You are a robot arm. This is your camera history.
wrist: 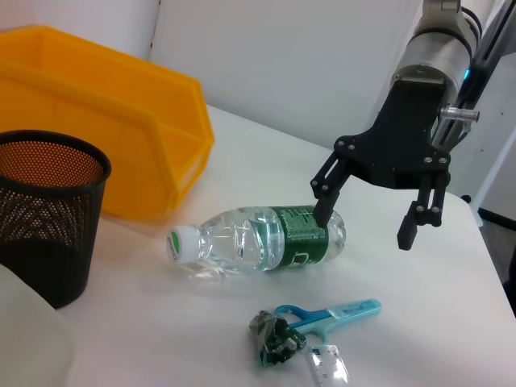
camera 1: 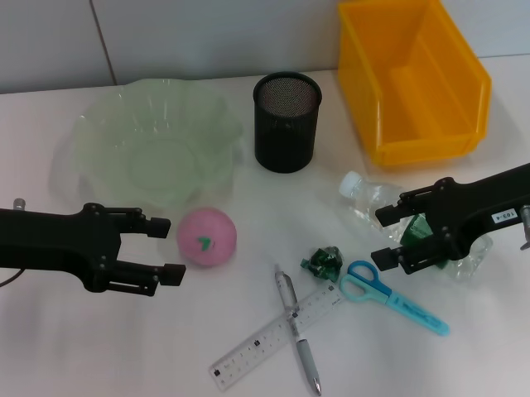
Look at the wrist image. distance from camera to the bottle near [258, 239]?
Estimated at 43.2 cm.
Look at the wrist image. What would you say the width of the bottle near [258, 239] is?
Something like 5.9 cm.
